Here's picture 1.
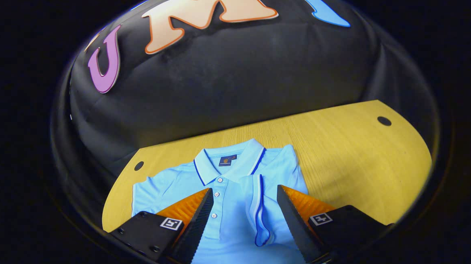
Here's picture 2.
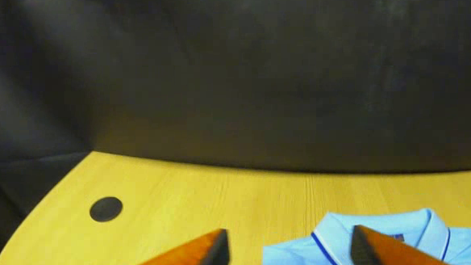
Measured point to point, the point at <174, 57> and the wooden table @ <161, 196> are 20.7 centimeters apart.
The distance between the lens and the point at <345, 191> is 32.1 centimeters.
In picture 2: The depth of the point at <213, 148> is 36.2 centimeters.
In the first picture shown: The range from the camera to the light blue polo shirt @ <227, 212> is 17.9 centimeters.
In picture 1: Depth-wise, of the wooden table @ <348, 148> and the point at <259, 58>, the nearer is the wooden table @ <348, 148>.
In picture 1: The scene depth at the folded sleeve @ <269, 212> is 15.7 centimeters.
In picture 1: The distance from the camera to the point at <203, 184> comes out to 24.8 centimeters.
